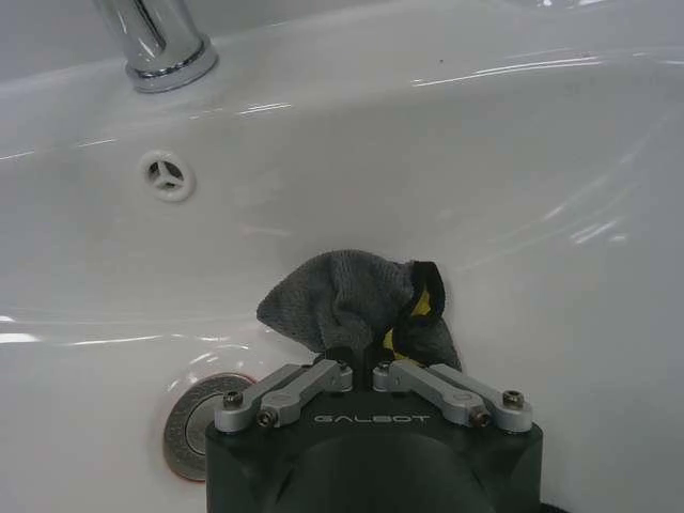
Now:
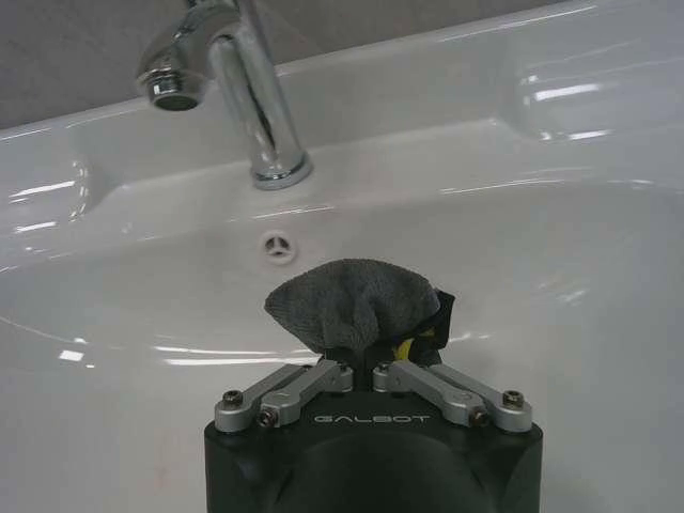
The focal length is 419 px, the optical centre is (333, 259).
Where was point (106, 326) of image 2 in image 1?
out of view
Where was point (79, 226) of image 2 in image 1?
out of view
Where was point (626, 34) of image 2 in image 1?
out of view
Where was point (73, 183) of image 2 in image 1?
out of view
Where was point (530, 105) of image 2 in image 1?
out of view
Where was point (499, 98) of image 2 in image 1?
out of view
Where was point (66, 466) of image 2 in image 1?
out of view
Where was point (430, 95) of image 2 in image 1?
out of view
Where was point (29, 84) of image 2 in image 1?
out of view
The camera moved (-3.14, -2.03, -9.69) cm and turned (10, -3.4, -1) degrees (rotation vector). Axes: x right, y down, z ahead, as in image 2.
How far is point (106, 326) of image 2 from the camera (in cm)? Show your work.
Match in image 1: out of view, so can't triangulate
Estimated depth ≈ 35.4 cm
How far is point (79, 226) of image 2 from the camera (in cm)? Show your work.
Match in image 1: out of view, so can't triangulate
Estimated depth ≈ 36.0 cm
